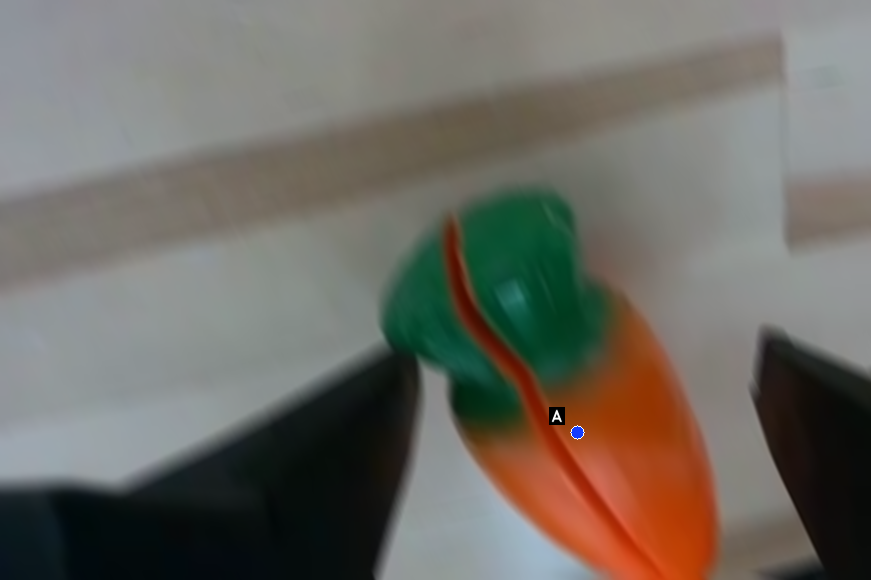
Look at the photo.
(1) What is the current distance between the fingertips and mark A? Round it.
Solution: 2 centimeters.
